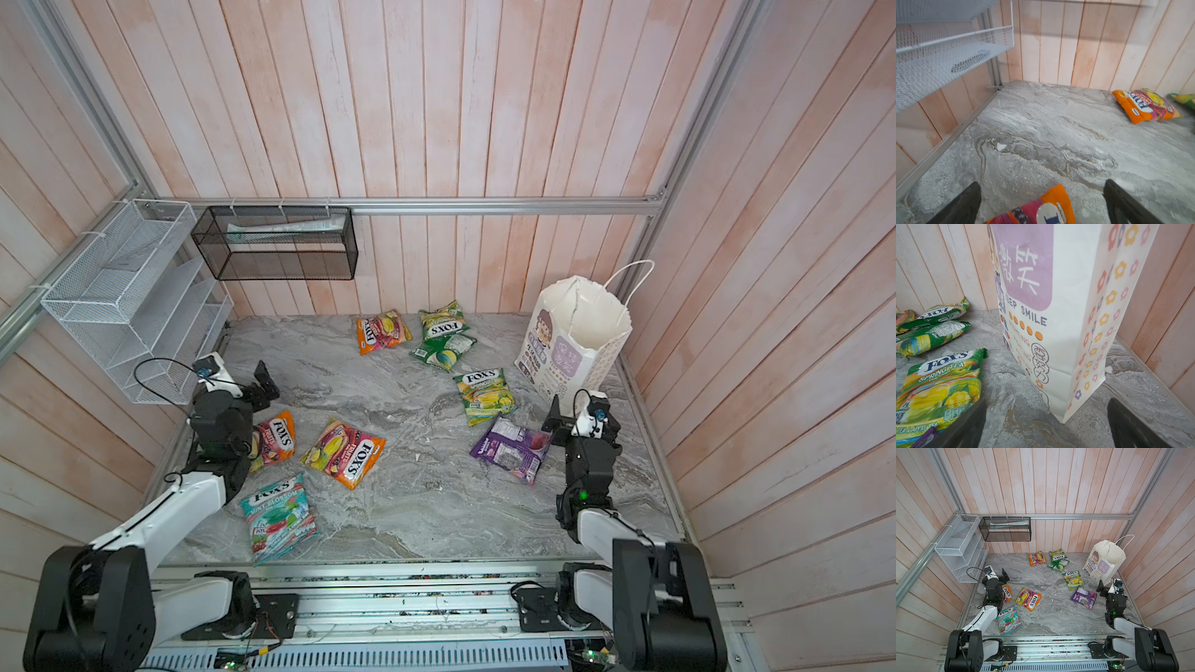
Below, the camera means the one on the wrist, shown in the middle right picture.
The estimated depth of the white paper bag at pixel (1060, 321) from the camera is 10.3 centimeters.
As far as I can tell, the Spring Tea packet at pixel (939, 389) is 19.0 centimeters from the camera.
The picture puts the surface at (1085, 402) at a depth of 20.6 centimeters.
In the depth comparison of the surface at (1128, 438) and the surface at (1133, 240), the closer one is the surface at (1128, 438).
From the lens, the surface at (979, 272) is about 40.9 centimeters away.
